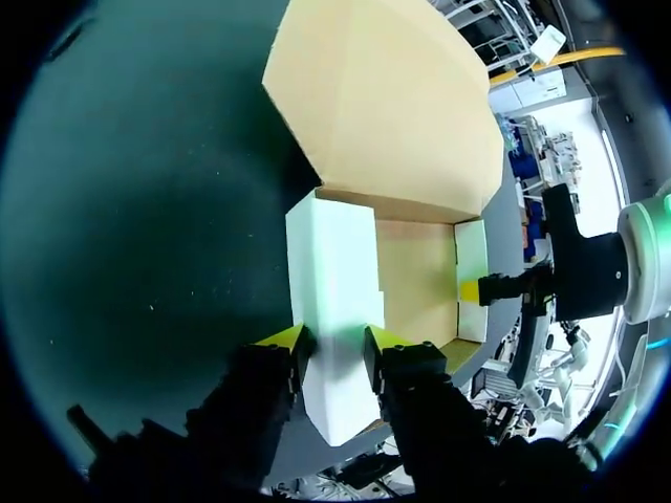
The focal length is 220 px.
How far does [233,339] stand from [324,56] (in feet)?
0.493

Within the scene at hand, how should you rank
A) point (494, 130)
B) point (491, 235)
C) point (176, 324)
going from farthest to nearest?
point (491, 235)
point (494, 130)
point (176, 324)

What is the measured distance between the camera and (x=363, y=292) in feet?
0.355

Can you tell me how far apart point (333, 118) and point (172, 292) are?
0.117 meters

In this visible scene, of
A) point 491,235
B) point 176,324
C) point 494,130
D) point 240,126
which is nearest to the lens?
point 176,324

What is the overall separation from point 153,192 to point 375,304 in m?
0.137

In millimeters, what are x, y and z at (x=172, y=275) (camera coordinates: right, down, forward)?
(-87, 15, 92)

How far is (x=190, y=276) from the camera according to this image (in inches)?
3.84

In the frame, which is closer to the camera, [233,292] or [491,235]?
[233,292]

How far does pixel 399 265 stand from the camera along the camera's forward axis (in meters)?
0.173

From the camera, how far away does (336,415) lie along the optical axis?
0.093 meters

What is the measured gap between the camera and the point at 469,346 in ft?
0.629

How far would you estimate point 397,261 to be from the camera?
0.171 metres

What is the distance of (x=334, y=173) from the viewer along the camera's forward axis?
0.098 meters

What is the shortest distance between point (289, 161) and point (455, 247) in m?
0.194

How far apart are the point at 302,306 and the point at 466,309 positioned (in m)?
0.192

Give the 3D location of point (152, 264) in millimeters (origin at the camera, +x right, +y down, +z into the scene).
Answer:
(-97, 10, 86)

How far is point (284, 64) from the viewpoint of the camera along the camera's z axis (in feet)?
0.211

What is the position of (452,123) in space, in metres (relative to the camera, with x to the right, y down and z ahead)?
(0.086, -0.091, 0.131)

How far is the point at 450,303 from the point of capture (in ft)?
0.696

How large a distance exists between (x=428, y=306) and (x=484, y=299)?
0.190 ft

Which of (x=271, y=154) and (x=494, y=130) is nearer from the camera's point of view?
(x=271, y=154)
